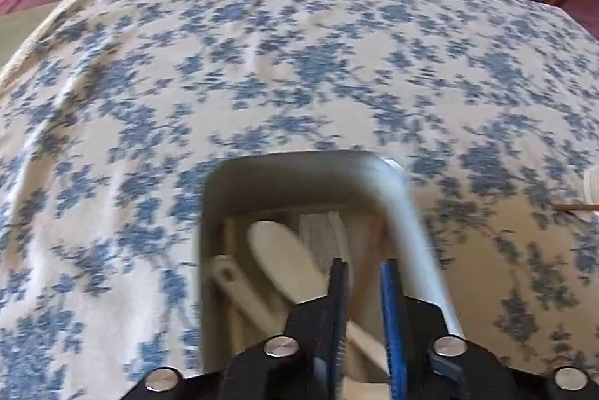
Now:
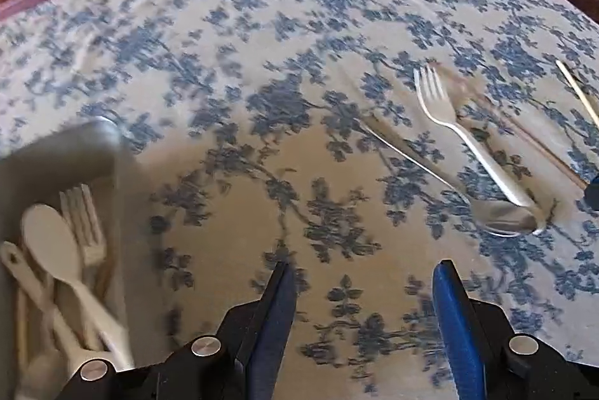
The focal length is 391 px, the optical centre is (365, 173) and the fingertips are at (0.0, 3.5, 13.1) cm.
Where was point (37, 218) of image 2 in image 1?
[270, 236]
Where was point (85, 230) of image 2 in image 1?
[328, 257]
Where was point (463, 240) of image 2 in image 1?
out of view
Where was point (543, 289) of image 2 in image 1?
out of view
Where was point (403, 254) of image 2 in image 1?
[591, 309]
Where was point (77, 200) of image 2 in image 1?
[324, 226]
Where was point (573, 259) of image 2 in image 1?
out of view
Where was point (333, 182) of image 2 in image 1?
[542, 247]
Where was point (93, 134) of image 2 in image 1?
[356, 165]
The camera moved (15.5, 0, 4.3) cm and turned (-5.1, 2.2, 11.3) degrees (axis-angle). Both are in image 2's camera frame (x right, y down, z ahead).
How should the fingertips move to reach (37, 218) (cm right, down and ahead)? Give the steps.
In image 1: (270, 236)
Lens distortion: too large to triangulate
Depth ≈ 18.7 cm
Right of the camera ≈ -21.5 cm
Down from the camera ≈ 2.9 cm
Offset = (right, down, depth) − fingertips = (-21.5, 2.9, 18.7) − (0.0, 3.5, 13.1) = (-21.5, -0.6, 5.6) cm
Is that point where the fingertips would close? no
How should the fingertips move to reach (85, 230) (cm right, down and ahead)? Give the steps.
In image 1: (328, 257)
Lens distortion: too large to triangulate
Depth ≈ 20.2 cm
Right of the camera ≈ -18.0 cm
Down from the camera ≈ 3.6 cm
Offset = (right, down, depth) − fingertips = (-18.0, 3.6, 20.2) − (0.0, 3.5, 13.1) = (-18.0, 0.1, 7.1) cm
Is that point where the fingertips would close? no
